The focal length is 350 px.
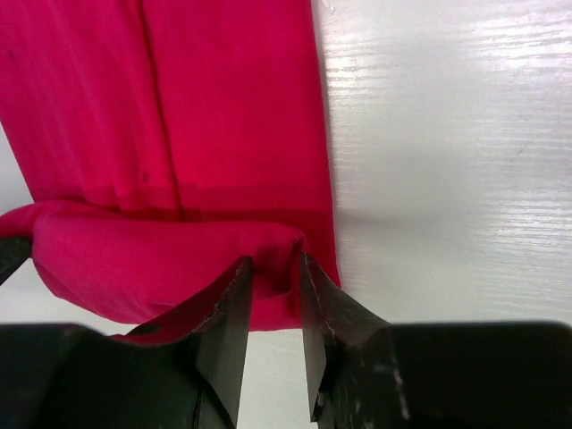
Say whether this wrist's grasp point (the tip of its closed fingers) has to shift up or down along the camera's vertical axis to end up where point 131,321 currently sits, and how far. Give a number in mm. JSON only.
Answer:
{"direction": "down", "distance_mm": 43}

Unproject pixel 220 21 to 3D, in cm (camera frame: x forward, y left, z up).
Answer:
(15.3, 2.9, 8.5)

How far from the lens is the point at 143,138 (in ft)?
0.614

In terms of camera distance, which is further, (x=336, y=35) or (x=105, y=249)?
(x=105, y=249)

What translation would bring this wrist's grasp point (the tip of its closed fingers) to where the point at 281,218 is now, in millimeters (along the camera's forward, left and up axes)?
(30, -2, 18)

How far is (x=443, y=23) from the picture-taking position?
0.132 m

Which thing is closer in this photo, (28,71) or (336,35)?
(336,35)

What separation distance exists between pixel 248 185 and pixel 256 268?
0.139 feet

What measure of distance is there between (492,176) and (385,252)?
0.057 m

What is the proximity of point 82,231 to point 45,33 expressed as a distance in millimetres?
110

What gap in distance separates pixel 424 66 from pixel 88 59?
0.538ft

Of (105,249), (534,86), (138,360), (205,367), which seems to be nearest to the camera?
(138,360)

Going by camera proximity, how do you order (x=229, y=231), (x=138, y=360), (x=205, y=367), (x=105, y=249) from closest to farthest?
(x=138, y=360), (x=205, y=367), (x=229, y=231), (x=105, y=249)

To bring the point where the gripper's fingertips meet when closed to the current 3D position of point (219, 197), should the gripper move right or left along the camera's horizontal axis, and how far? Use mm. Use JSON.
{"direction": "left", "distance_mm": 31}

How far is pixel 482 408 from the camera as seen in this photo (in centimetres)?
2.9

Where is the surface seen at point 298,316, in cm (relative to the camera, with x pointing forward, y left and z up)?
(17.8, -0.5, -5.0)

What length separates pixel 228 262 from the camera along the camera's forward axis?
166 mm

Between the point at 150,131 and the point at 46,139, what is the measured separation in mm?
87

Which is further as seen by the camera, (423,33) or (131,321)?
(131,321)

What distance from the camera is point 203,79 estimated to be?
164 mm

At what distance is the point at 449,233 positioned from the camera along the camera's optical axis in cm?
15.8

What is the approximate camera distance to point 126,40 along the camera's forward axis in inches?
6.73

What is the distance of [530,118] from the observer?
13.3 cm

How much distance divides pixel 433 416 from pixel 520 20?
147mm

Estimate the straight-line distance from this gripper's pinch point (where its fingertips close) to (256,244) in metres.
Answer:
0.017

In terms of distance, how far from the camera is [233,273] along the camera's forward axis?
0.120 metres

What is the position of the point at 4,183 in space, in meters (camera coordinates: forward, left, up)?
(0.260, 0.211, 0.025)
